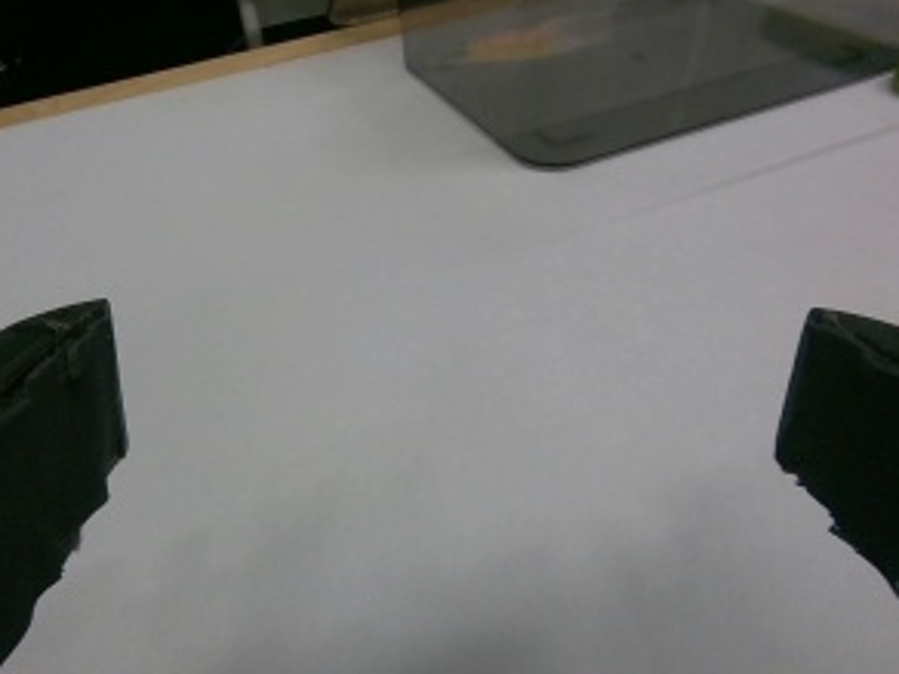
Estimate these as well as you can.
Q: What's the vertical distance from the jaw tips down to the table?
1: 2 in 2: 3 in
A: 2: 3 in
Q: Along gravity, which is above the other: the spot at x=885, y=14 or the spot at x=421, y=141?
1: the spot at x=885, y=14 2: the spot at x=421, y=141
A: 1: the spot at x=885, y=14
